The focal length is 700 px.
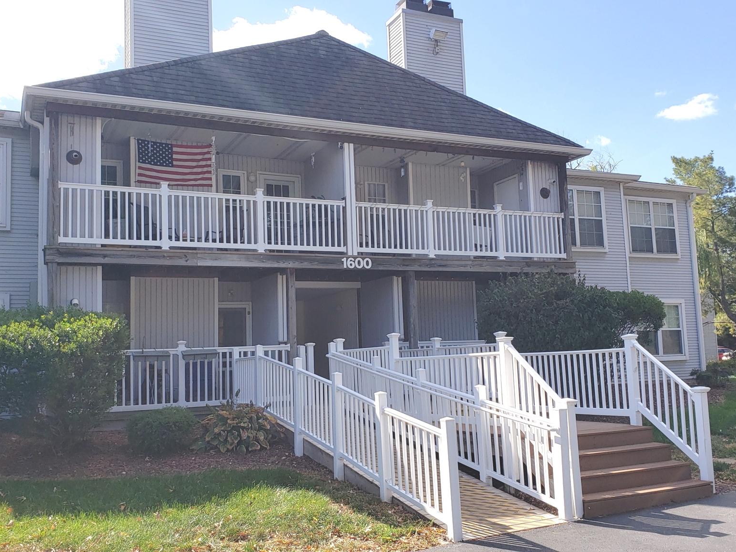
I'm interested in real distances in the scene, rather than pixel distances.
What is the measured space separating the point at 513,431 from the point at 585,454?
3.45 feet

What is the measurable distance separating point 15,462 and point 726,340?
2112 inches

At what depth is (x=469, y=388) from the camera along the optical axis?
9621 millimetres

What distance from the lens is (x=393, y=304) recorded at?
14222 millimetres

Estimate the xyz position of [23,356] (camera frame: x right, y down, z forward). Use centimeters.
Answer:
(-401, 94, 821)

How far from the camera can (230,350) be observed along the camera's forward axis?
37.7 ft

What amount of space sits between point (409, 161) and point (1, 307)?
28.6ft

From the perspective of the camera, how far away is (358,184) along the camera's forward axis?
16.1m

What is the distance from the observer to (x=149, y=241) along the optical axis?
1162 cm

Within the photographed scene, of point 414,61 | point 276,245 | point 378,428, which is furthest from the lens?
point 414,61

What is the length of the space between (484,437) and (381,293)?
272 inches

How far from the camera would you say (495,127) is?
15101 mm

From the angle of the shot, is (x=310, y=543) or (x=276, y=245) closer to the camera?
(x=310, y=543)

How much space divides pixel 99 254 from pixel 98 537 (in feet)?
20.0

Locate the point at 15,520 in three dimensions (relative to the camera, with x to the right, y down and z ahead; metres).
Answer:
(-3.30, 2.28, 6.60)

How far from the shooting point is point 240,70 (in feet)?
46.0

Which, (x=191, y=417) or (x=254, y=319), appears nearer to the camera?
(x=191, y=417)

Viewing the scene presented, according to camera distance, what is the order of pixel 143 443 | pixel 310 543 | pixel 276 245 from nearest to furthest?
pixel 310 543, pixel 143 443, pixel 276 245

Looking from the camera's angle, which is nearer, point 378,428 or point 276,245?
point 378,428

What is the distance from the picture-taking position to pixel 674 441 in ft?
28.0

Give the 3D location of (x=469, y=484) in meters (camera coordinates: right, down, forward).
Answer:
(1.17, 2.40, 8.08)

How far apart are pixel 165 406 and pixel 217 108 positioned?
16.8 ft

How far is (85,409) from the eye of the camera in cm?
869
